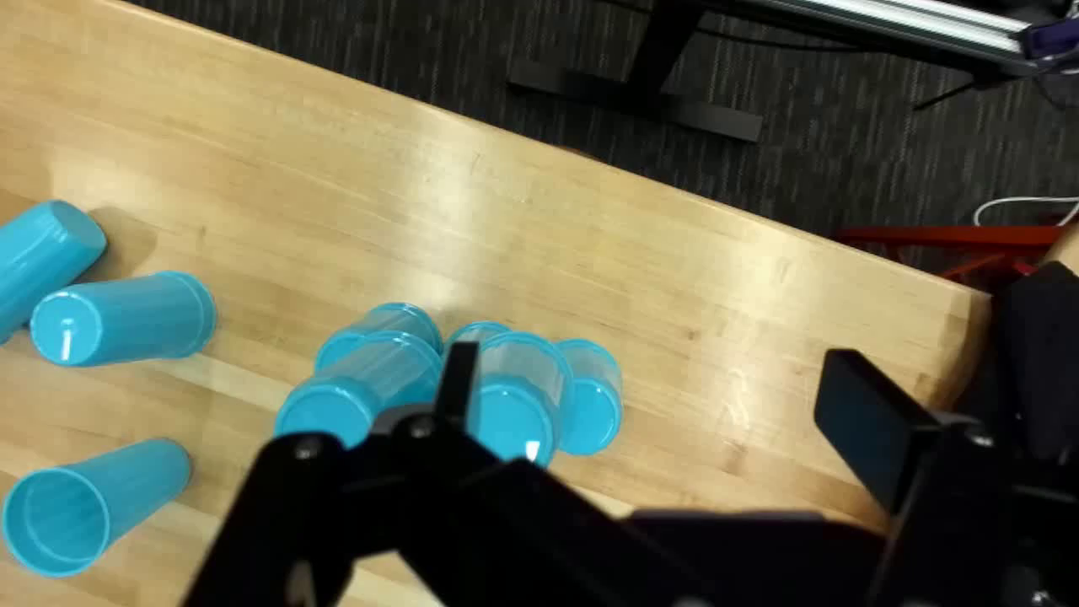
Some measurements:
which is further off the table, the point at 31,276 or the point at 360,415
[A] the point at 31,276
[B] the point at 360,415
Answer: B
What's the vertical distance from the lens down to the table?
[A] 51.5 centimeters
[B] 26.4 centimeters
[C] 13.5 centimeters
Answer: A
